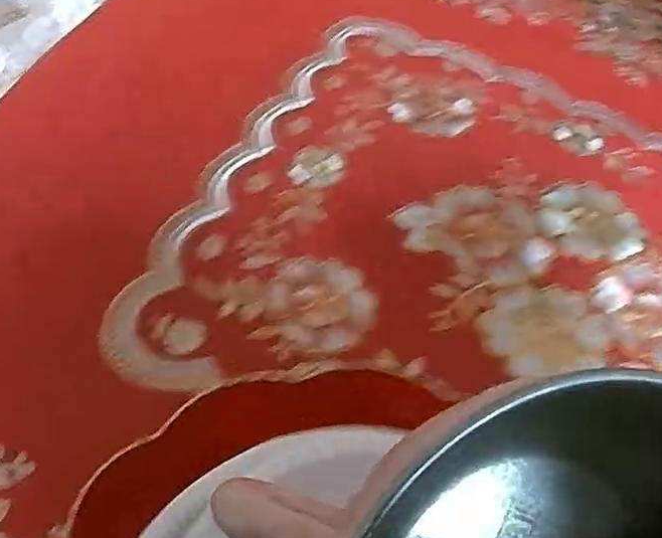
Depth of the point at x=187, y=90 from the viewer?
14in
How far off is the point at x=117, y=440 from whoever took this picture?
9in
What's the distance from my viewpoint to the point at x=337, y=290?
11in
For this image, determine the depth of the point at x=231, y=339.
11in
